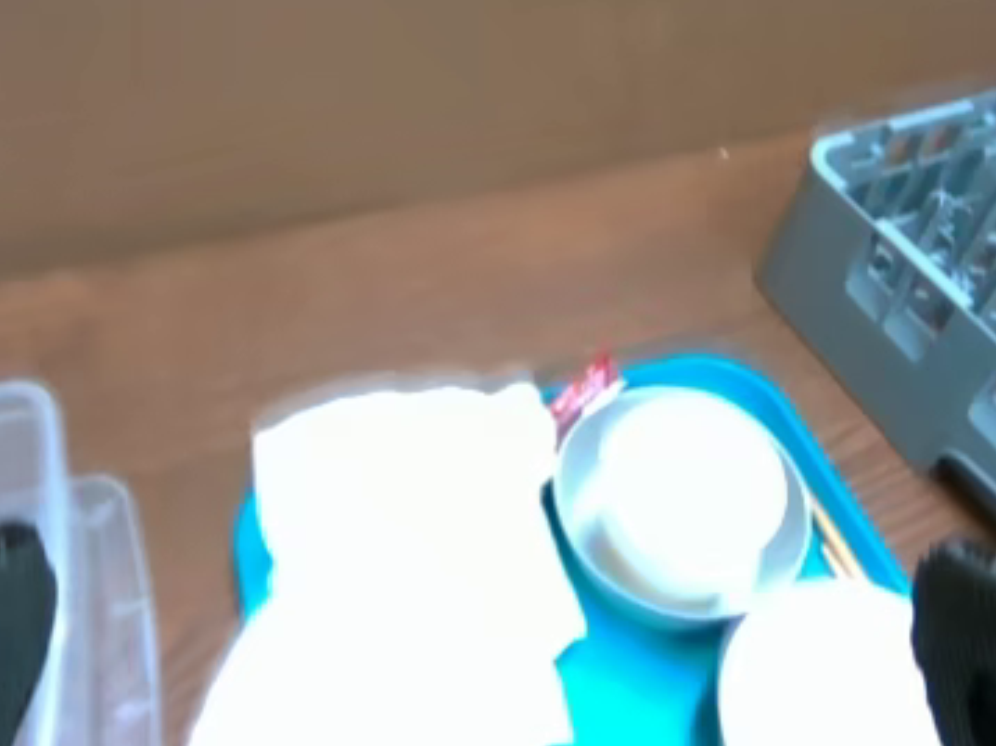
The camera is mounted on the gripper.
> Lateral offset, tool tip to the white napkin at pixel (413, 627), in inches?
About 1.3in left.
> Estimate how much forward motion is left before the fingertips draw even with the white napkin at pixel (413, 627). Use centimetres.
20.8cm forward.
